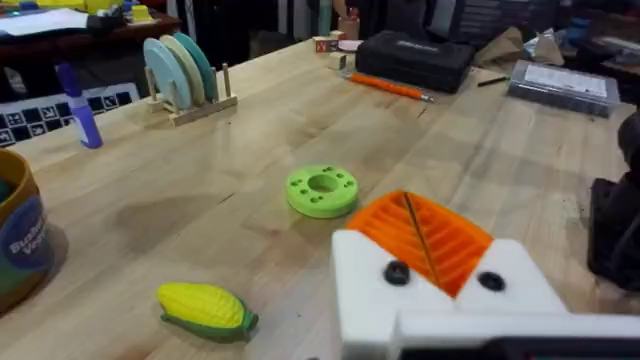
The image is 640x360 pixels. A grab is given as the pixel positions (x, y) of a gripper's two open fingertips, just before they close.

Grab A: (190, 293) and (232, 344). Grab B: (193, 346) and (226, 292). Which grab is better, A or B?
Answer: B

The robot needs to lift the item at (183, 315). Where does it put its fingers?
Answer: [[153, 333], [255, 298]]

